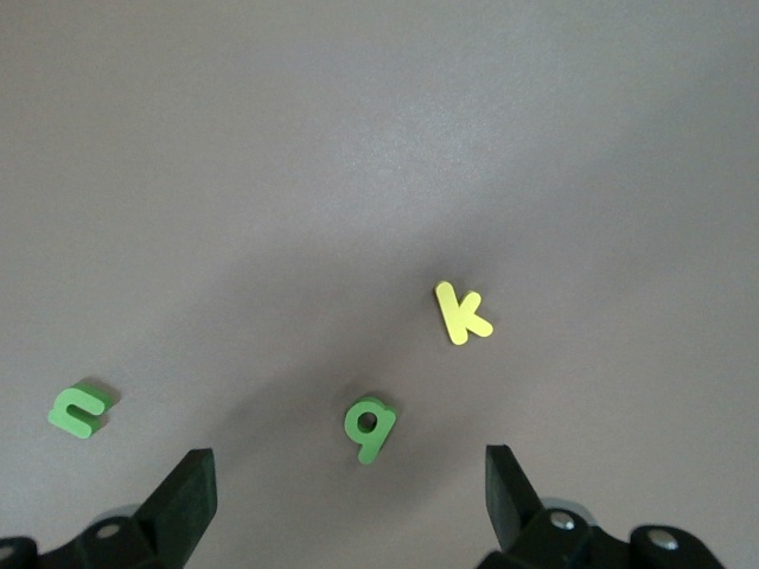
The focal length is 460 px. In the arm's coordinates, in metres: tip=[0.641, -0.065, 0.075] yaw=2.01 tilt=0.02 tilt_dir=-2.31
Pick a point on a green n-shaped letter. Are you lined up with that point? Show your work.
Green n-shaped letter: at (80, 403)
Spot straight below the gripper: (361, 384)
Offset right in the picture ≈ -0.146 m
Offset up in the picture ≈ -0.007 m
Picture right, in the arm's axes = (cos(yaw), sin(yaw)) = (cos(2.01), sin(2.01)) = (-0.425, 0.905)
Picture up, in the arm's axes = (-sin(yaw), cos(yaw)) = (-0.905, -0.425)
Move = offset right × picture right + offset up × picture up = -0.146 × (-0.425, 0.905) + (-0.007) × (-0.905, -0.425) = (0.068, -0.129) m
Goal = tip + move = (0.641, -0.065) + (0.068, -0.129) = (0.709, -0.194) m
Length of the move = √(0.068² + (-0.129)²) = 0.146 m
Lined up (within 0.02 m)? 0.146 ≥ 0.02, so no
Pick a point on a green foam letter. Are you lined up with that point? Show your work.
Green foam letter: at (370, 433)
Spot straight below the gripper: (361, 384)
Offset right in the picture ≈ 0.004 m
Offset up in the picture ≈ -0.024 m
Picture right, in the arm's axes = (cos(yaw), sin(yaw)) = (cos(2.01), sin(2.01)) = (-0.425, 0.905)
Picture up, in the arm's axes = (-sin(yaw), cos(yaw)) = (-0.905, -0.425)
Move = offset right × picture right + offset up × picture up = 0.004 × (-0.425, 0.905) + (-0.024) × (-0.905, -0.425) = (0.020, 0.014) m
Goal = tip + move = (0.641, -0.065) + (0.020, 0.014) = (0.661, -0.051) m
Length of the move = √(0.020² + 0.014²) = 0.024 m
Lined up (within 0.02 m)? 0.024 ≥ 0.02, so no
